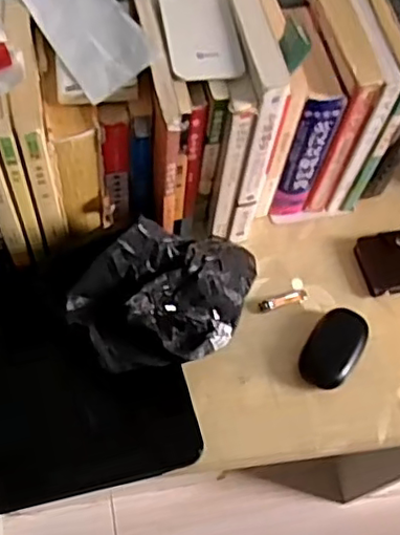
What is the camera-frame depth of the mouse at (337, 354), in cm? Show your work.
Opposite edges: (353, 311), (313, 386)
True size parallel to the image plane ≈ 9.3 cm
Size in the image = √((353 - 313)² + (386 - 311)²) = 85 px
Focal length ≈ 640 px
Distance from the camera = focal length · true size / size in the image = 640 · 9.3 / 85 = 70.0 cm
